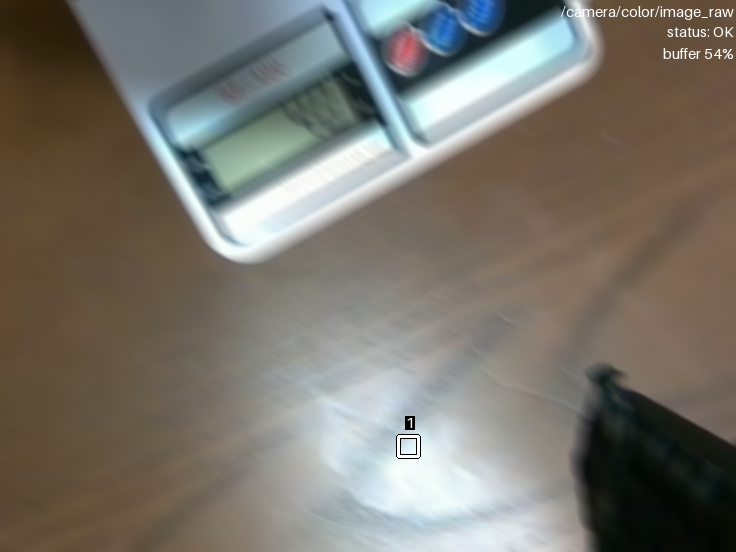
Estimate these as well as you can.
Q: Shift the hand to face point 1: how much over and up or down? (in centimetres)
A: Right: 4.8 centimetres; down: 12.2 centimetres
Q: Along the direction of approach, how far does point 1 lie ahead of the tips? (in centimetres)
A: 10.9 centimetres
